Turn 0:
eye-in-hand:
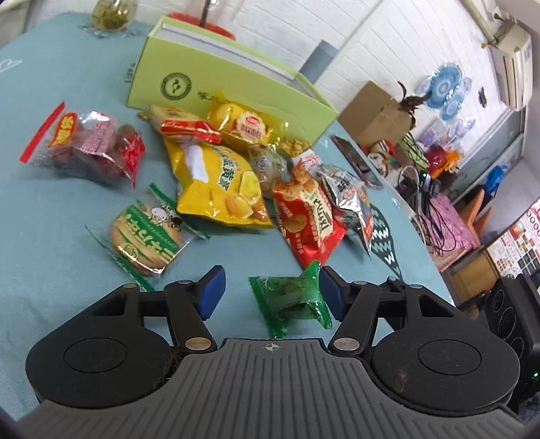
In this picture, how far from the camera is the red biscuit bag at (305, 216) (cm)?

23.9

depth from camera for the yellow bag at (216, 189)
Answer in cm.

20.0

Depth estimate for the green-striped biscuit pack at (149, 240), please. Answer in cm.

14.8

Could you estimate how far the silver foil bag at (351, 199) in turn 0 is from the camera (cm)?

28.3

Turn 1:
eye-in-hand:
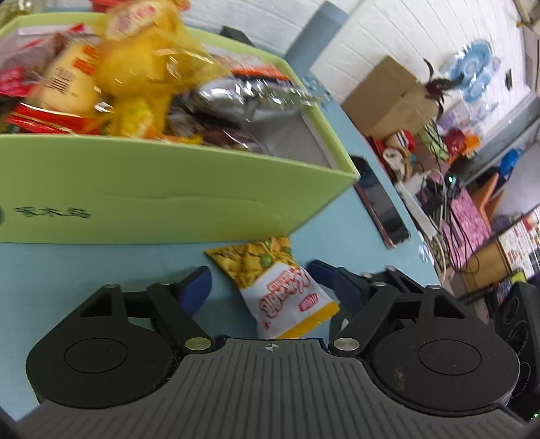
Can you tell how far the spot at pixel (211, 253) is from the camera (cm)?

17.0

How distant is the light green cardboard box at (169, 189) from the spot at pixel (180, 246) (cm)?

6.9

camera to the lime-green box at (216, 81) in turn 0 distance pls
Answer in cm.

25.8

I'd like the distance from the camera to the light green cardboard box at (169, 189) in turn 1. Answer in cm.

10.9

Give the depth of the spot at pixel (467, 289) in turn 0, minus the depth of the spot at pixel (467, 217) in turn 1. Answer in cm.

80.4

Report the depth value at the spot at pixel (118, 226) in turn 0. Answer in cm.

14.1

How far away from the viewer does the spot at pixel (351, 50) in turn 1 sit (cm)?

59.7

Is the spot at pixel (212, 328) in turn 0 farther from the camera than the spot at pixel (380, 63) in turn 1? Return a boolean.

false

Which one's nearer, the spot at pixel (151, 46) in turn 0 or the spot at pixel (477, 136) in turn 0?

spot at pixel (151, 46) in turn 0

